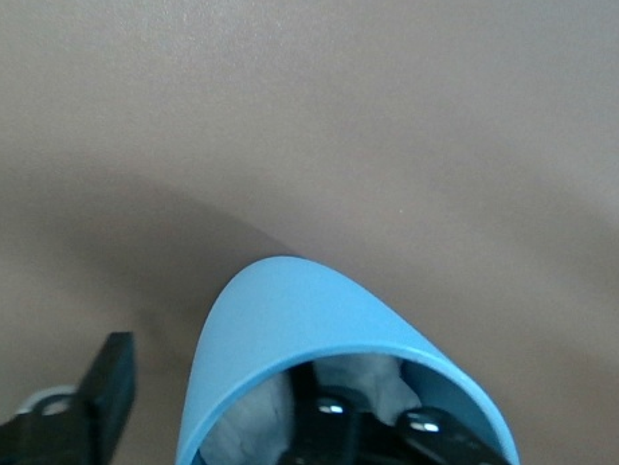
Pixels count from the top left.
[request] For the blue cup, give the up-or-down offset from the gripper's boresight in the wrist image. I need it in centimeters. Use a full sentence.
[reply] The gripper's vertical error to the blue cup, expressed in its own frame, is 2 cm up.
[request] Lateral offset direction of the blue cup relative to the TCP: left or right? Use a full sentence.
[reply] Aligning the TCP with the blue cup requires a shift to the right.
